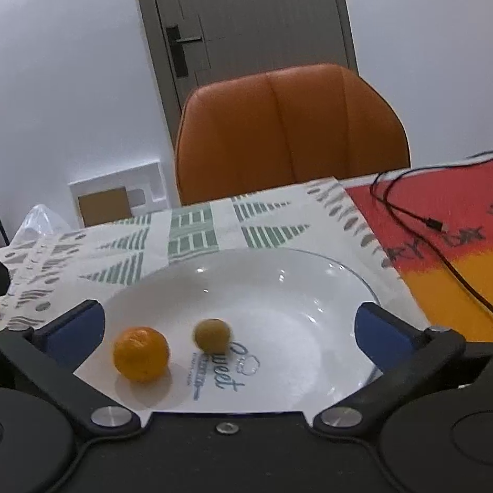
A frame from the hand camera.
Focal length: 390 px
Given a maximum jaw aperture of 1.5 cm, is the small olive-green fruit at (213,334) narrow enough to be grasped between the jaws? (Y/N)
N
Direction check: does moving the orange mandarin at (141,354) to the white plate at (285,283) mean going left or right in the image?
right
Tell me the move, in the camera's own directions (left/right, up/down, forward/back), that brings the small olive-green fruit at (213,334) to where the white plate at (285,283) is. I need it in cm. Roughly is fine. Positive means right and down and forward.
[5, -3, 3]
